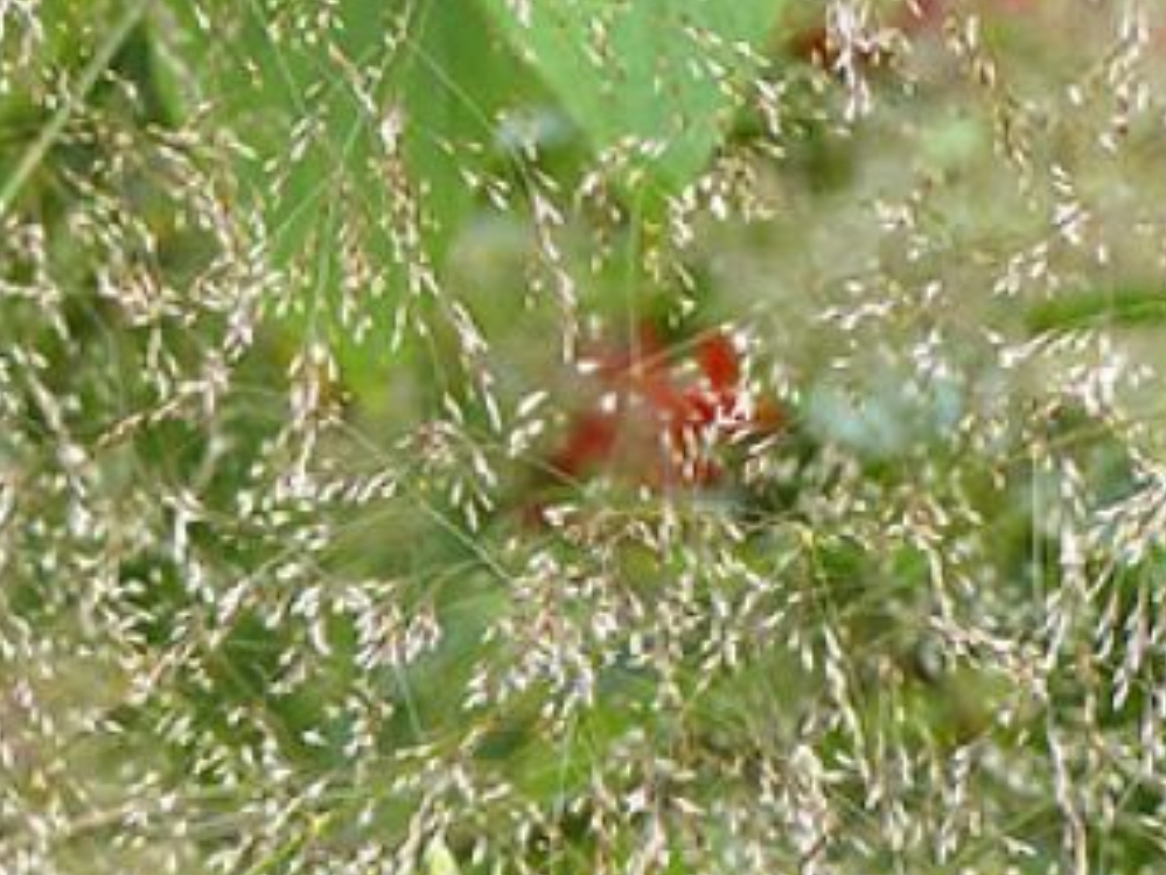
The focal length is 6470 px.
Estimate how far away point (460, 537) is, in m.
1.046
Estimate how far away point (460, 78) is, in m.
1.116
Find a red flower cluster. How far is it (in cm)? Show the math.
Pixel: (663, 414)
Opposite edges: (547, 456), (761, 393)
Size in the image = √((761 − 547)² + (456 − 393)²) = 223 px
Actual size ≈ 4.0 cm
Distance from the camera = focal length × actual size ÷ size in the image = 6470 × 4.0 ÷ 223 = 116.1 cm
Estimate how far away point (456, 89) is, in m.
1.094
